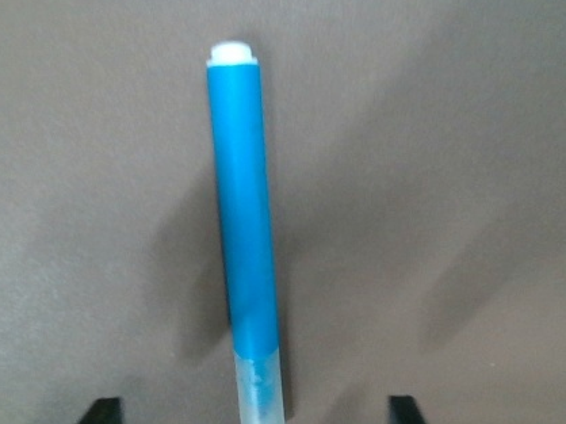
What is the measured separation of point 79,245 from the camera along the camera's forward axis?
6.87 inches

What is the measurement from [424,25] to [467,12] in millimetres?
14

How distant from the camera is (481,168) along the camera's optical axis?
172 millimetres

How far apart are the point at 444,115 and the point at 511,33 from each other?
0.03 metres

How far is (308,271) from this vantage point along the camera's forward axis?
178mm

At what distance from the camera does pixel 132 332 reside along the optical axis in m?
0.18

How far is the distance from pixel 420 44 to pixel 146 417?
159 mm

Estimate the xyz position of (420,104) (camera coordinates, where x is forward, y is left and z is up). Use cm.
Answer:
(16.7, -4.4, 3.4)

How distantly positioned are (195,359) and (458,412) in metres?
0.10

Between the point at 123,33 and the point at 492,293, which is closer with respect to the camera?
the point at 123,33

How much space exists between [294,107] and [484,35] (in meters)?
0.06

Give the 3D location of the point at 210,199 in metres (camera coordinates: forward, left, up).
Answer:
(0.172, 0.024, 0.004)

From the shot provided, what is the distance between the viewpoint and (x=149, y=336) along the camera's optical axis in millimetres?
182

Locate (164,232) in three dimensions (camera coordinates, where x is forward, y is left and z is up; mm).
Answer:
(174, 39, -7)

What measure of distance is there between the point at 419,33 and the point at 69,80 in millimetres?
109

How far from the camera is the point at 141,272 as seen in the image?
17.7 centimetres

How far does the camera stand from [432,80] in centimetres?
16.6

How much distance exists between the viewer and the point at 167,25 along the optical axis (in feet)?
0.53

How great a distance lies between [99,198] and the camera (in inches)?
6.74
